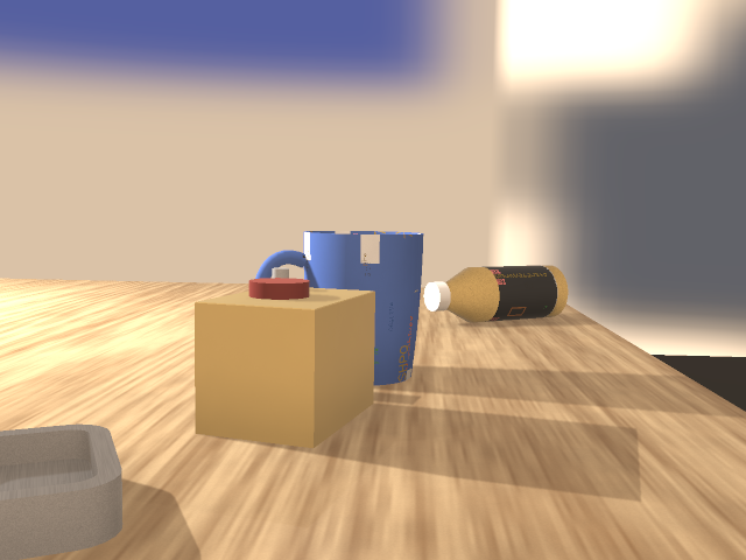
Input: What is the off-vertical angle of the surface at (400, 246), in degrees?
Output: 1 degree
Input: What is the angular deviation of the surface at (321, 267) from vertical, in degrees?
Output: 2 degrees
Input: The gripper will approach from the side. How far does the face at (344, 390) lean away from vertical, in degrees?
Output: 0 degrees
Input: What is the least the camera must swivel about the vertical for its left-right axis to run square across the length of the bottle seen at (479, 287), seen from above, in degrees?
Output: 61 degrees
